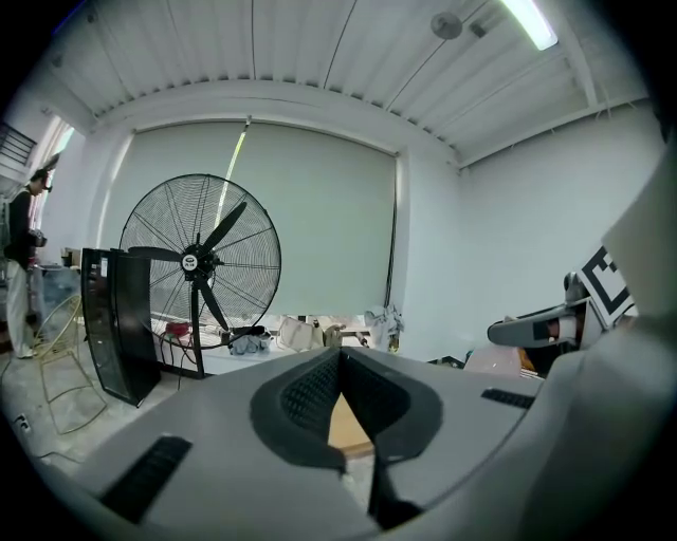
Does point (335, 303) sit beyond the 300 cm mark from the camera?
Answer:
No
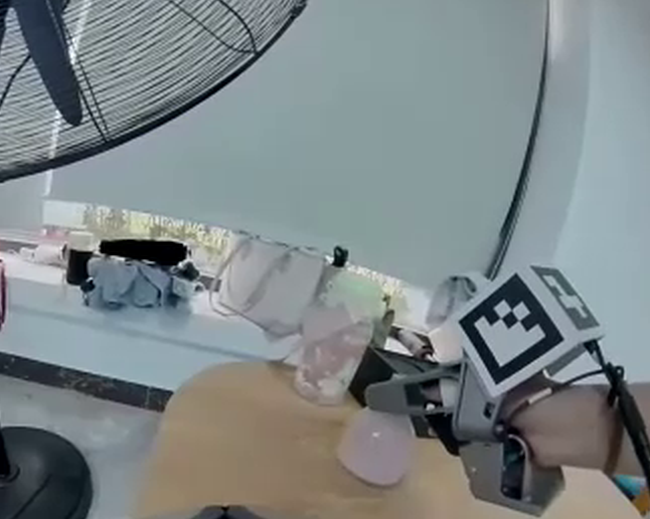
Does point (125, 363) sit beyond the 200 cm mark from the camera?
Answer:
No
